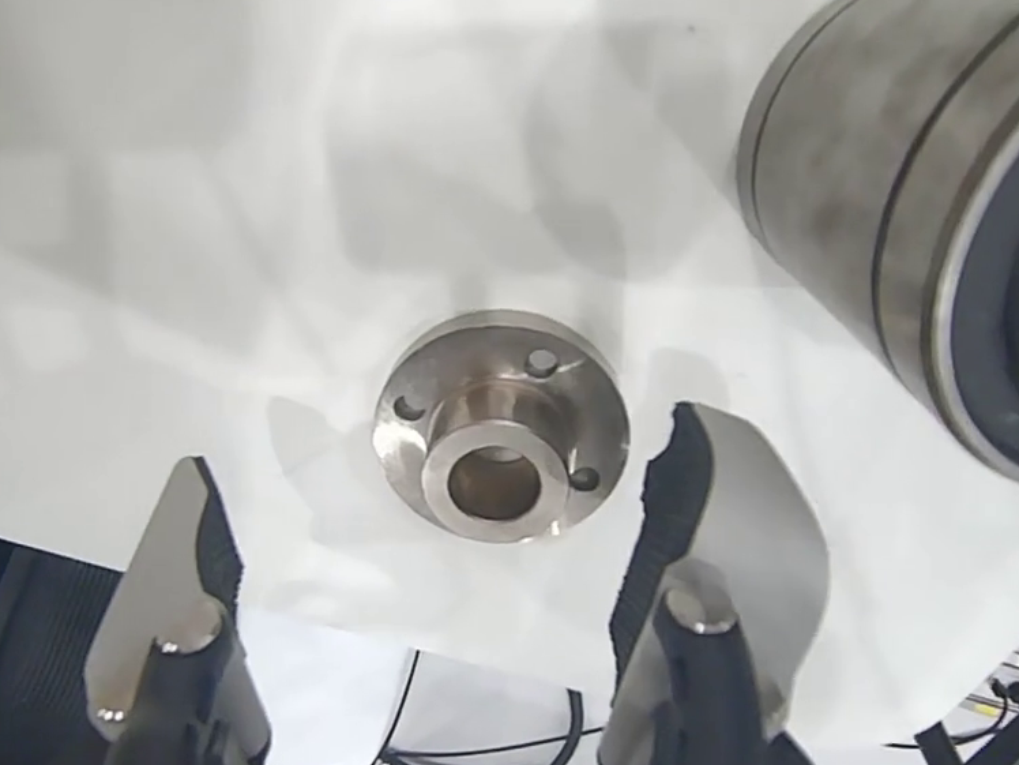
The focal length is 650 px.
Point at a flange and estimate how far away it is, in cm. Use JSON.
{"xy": [497, 430], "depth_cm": 12.4}
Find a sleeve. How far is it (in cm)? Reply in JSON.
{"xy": [970, 172], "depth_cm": 5.0}
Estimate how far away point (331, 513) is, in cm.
16.8
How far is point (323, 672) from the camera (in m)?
0.555
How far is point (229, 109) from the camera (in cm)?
11.9
